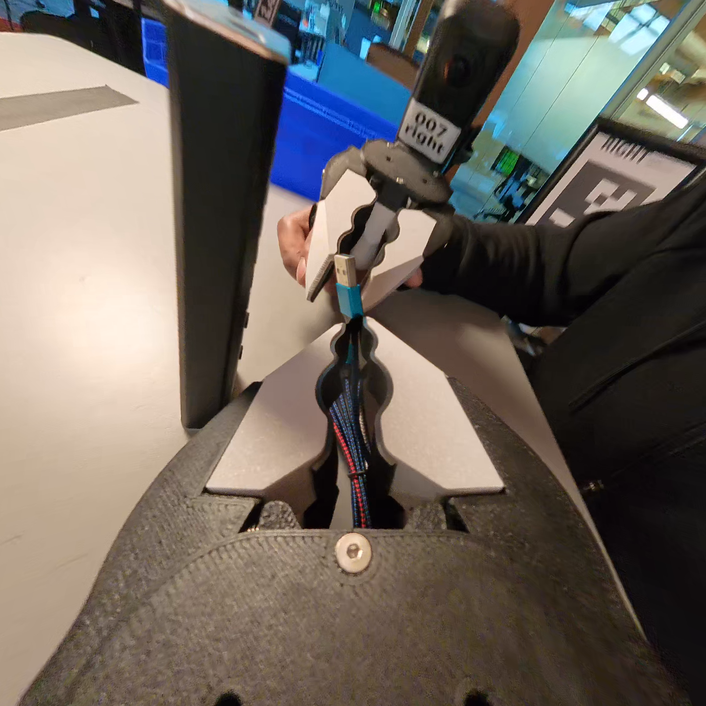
- Tell me the distance from the viewpoint to pixel (222, 396). In cm, please. Round it. Spell it out.
- fifteen centimetres
- Tell me the distance from the viewpoint to pixel (228, 330). In cm, please. Round it. Spell it out.
- twelve centimetres
- Tell me the distance from the viewpoint to pixel (644, 325). In cm, please. Round it. Spell it out.
- twenty-eight centimetres
